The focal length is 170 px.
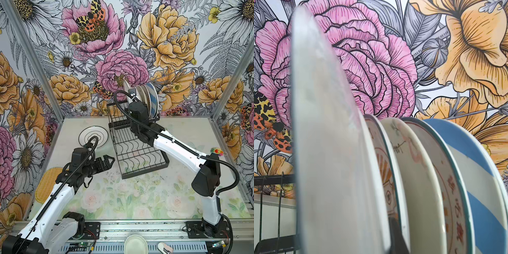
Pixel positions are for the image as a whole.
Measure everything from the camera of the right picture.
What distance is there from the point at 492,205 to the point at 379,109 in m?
0.283

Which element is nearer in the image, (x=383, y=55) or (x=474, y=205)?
(x=474, y=205)

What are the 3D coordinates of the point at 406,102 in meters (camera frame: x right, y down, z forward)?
(0.056, -0.049, 0.383)

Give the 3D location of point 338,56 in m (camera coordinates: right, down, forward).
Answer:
(-0.085, -0.130, 0.338)

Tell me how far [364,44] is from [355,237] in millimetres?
323

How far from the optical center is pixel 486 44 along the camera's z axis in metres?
0.332

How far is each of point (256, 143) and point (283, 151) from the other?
0.067 meters

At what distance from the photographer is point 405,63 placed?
34.6 centimetres

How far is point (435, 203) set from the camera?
0.120 metres

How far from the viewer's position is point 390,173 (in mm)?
128

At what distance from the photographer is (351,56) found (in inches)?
13.38

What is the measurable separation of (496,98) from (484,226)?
1.051ft

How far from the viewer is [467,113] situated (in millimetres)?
396

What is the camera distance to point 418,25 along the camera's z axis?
31.7 centimetres

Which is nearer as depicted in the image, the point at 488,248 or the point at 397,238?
the point at 397,238

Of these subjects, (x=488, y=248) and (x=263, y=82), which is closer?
(x=488, y=248)

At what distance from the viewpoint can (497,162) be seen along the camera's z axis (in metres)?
0.459
